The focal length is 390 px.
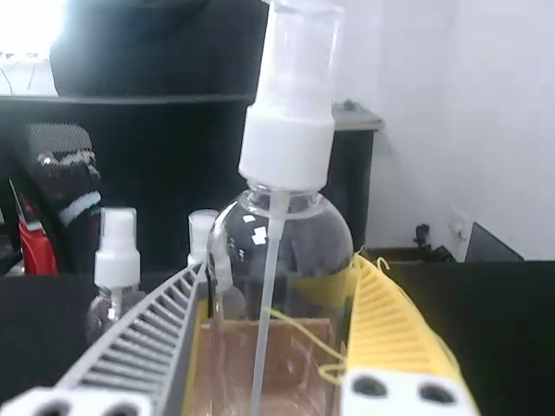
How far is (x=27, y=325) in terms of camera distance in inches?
14.67

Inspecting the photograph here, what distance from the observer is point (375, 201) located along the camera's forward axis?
1645 millimetres

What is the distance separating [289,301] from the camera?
105mm

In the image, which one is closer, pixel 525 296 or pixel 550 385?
pixel 550 385

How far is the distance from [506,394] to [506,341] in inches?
2.67

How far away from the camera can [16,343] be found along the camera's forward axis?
1.143 ft

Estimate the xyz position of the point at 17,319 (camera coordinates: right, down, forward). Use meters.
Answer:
(-0.241, 0.113, 0.382)

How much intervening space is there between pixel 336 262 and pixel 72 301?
1.260 feet

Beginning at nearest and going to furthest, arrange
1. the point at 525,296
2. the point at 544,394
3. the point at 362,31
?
the point at 544,394 → the point at 525,296 → the point at 362,31

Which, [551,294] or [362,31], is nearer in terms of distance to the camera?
[551,294]

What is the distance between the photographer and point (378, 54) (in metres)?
1.539

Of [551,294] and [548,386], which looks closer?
[548,386]

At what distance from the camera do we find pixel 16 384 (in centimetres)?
30.4

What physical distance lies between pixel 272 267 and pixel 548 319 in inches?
15.49

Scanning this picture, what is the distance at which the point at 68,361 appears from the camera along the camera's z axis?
1.074 feet

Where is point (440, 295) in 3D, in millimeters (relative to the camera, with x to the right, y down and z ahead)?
(182, 98, 419)

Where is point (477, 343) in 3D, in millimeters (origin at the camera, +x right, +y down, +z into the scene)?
(184, 124, 347)

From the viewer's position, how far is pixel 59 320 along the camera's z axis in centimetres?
38.1

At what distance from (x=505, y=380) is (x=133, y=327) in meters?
0.322

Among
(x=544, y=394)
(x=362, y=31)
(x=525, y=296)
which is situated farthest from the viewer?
(x=362, y=31)

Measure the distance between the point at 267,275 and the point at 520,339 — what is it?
35.0cm

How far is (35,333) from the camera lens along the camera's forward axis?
363 millimetres

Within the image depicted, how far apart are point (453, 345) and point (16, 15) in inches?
83.11
